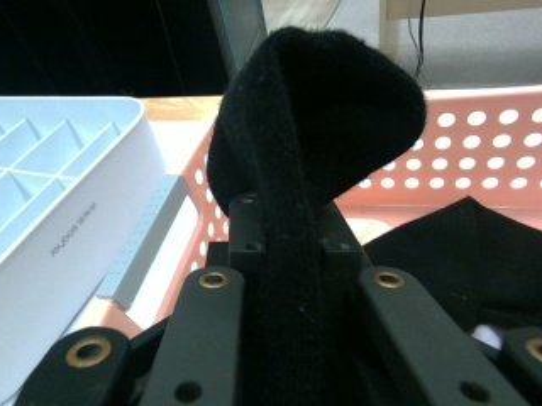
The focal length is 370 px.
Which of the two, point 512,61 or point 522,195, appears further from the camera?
point 512,61

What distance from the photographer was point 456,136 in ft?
0.72

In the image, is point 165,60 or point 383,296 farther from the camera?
point 165,60

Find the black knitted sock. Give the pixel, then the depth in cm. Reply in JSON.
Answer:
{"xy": [315, 119], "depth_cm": 8.9}

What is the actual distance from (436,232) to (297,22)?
97.21 inches

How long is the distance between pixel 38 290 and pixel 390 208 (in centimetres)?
23.2

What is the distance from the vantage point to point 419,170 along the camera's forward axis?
23.9 centimetres

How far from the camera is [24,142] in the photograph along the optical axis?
368 millimetres

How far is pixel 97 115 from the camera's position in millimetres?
330

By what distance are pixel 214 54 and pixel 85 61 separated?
0.49 metres

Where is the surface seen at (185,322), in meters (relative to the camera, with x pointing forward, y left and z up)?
(0.059, 0.014, -0.020)

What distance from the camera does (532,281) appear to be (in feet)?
0.58

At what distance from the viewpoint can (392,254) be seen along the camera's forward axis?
0.19 m

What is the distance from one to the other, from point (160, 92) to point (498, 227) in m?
1.44

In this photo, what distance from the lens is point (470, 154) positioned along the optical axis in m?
0.22

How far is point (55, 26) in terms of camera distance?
1238mm

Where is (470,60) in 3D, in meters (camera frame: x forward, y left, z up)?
(1.610, -0.845, 0.610)

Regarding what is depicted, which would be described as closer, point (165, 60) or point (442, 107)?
point (442, 107)
